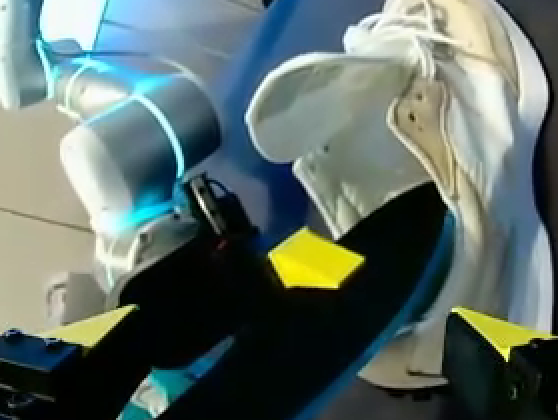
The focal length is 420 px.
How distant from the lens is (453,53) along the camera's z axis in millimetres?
205

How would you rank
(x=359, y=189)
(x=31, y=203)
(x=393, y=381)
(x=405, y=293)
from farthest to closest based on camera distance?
(x=31, y=203)
(x=359, y=189)
(x=393, y=381)
(x=405, y=293)

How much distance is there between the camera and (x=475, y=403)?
88 mm

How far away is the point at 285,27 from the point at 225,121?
0.857 ft

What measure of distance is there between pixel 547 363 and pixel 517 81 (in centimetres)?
19.1

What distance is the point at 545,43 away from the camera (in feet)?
0.70

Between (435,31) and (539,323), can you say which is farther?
(435,31)

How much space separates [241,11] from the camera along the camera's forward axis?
251.6cm

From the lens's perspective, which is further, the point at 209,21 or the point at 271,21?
the point at 209,21

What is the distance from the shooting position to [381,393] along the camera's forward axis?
12.13 inches

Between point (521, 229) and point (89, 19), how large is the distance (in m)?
2.05

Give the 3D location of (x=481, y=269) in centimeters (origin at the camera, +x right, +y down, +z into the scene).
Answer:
(8.8, 2.8, 17.1)

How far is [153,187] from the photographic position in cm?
38.8

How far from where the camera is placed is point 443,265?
172mm

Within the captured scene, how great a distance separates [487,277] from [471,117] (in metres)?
0.08

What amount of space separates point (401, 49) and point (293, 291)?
0.13 m

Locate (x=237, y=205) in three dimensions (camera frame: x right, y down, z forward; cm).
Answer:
(-2.6, -0.3, 26.0)

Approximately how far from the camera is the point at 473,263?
170 mm

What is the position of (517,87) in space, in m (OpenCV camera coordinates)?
(0.135, -0.066, 0.205)

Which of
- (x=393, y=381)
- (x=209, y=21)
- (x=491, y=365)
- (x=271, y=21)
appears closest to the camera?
(x=491, y=365)

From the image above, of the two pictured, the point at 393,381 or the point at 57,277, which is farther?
the point at 57,277

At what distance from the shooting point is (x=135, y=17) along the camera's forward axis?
2190 millimetres

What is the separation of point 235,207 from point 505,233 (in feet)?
0.51
